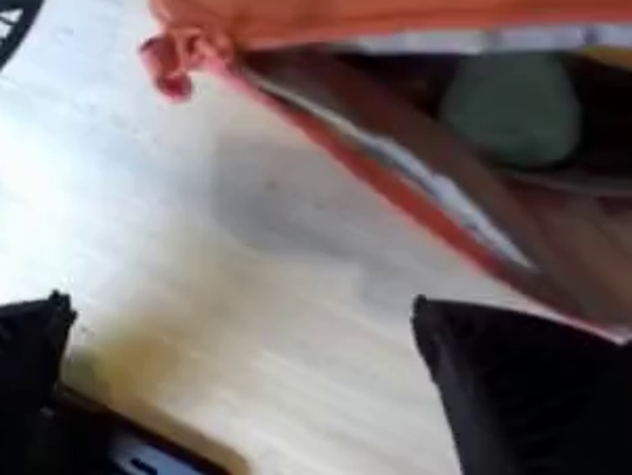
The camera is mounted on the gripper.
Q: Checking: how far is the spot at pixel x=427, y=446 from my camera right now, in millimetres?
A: The spot at pixel x=427, y=446 sits about 336 mm away.
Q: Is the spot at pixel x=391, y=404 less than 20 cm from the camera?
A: no
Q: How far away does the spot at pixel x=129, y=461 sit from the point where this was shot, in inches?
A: I'd say 15.1 in.
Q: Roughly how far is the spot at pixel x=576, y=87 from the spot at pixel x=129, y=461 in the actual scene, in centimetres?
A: Estimated: 27.3 cm.
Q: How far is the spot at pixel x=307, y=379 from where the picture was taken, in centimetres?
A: The depth is 34.1 cm.
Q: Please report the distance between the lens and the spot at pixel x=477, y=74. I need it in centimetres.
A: That's 25.1 cm.
